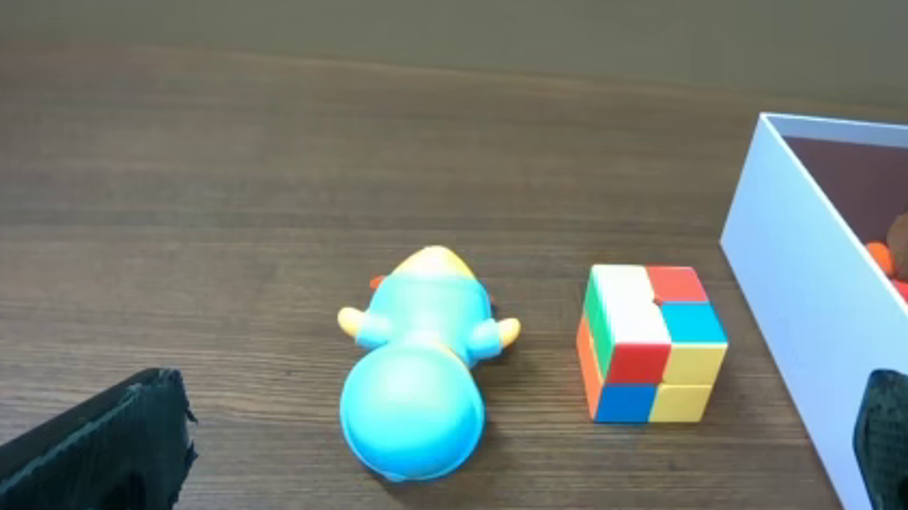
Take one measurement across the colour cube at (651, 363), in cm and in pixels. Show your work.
Physical span ≈ 6.6 cm
Edge pixels: (651, 267), (651, 420)
Span in pixels = 420 - 267 = 153 px
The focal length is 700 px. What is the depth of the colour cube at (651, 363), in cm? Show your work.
Distance from the camera = focal length * physical span / span in pixels = 700 * 6.6 / 153 = 30.2 cm
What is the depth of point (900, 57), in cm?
64.2
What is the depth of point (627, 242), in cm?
42.5
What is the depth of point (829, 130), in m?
0.390
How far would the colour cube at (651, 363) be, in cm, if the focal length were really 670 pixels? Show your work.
Distance from the camera = focal length * physical span / span in pixels = 670 * 6.6 / 153 = 28.9 cm
